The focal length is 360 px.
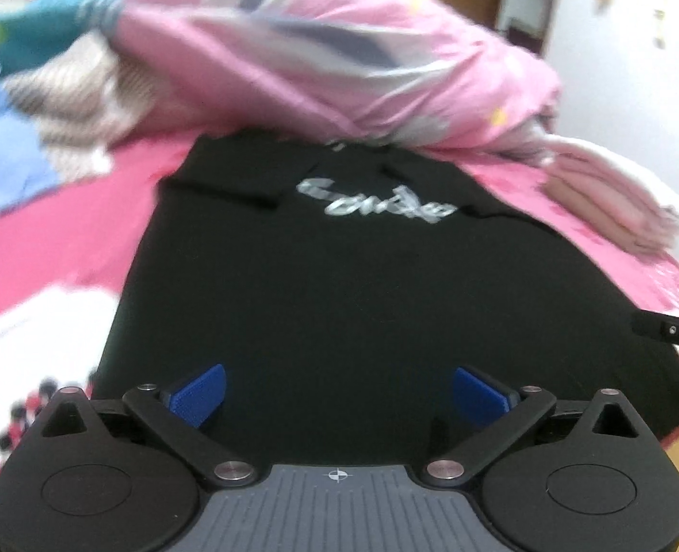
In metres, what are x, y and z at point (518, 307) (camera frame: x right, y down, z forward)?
(0.128, 0.022, 0.235)

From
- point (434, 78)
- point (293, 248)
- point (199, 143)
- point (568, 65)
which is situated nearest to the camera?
point (293, 248)

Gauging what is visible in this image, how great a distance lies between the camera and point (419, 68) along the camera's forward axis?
48.2 cm

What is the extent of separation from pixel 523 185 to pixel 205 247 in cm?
60.1

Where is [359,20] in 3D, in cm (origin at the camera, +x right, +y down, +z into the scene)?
(2.9, -37.3, 43.2)

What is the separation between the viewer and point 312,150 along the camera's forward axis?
1.492ft

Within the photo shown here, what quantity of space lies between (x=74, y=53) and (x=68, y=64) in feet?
0.058

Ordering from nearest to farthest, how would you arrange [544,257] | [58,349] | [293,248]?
[58,349], [293,248], [544,257]

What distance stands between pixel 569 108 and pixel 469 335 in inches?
70.69

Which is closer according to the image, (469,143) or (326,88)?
(326,88)

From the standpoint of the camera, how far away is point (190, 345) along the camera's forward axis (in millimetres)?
157

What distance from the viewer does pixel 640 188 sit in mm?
402

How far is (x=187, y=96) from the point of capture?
1.396ft

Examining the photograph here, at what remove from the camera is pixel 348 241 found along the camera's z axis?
0.891 ft

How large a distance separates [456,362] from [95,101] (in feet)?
1.395

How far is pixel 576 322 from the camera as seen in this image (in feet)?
0.776

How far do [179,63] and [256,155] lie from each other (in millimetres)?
178

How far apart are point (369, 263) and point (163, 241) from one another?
14.1 centimetres

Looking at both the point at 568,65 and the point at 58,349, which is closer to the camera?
the point at 58,349

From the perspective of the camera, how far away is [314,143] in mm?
498

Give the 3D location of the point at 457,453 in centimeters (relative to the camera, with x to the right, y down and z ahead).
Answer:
(2.5, 3.7, 6.6)

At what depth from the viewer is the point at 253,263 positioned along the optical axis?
0.726ft
